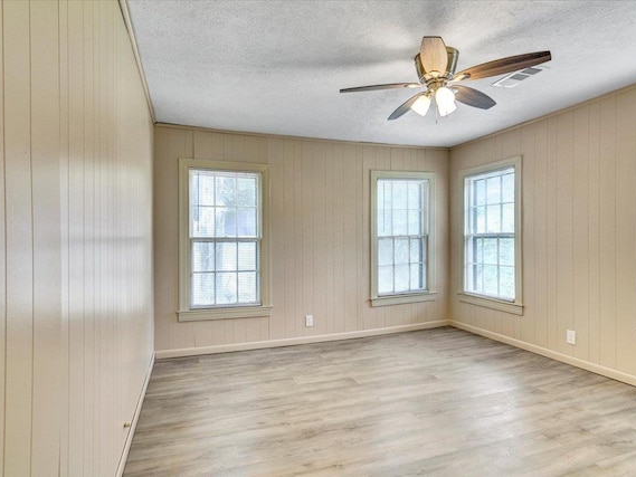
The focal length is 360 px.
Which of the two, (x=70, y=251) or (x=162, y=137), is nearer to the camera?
(x=70, y=251)

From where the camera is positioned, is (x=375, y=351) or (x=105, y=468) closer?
(x=105, y=468)

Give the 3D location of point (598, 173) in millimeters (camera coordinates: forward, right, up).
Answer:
(3355, 2657, 614)

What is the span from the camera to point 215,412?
279 centimetres

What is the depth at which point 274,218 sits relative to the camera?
445 cm

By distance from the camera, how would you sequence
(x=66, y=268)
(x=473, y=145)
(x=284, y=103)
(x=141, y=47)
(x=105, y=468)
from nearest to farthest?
1. (x=66, y=268)
2. (x=105, y=468)
3. (x=141, y=47)
4. (x=284, y=103)
5. (x=473, y=145)

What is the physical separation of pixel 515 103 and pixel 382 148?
1.86 m

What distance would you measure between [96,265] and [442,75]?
221cm

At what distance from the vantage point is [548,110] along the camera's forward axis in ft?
12.0

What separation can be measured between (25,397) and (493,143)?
4.95 metres

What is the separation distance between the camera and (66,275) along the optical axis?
3.65ft

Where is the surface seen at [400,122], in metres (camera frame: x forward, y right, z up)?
(4.00, 0.92, 1.29)

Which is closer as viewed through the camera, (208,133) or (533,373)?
(533,373)

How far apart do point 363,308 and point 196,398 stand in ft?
8.16

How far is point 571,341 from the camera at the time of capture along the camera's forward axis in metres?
3.63

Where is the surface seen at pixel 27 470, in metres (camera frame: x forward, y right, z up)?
(0.84, -0.66, -0.53)

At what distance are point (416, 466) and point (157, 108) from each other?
3.67 metres

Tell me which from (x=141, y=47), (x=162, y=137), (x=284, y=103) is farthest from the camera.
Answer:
(x=162, y=137)

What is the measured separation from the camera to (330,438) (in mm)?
2397

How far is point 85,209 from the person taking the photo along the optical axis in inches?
51.6

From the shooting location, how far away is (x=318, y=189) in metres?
4.67

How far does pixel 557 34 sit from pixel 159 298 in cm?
421

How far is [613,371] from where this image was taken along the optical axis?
3252mm
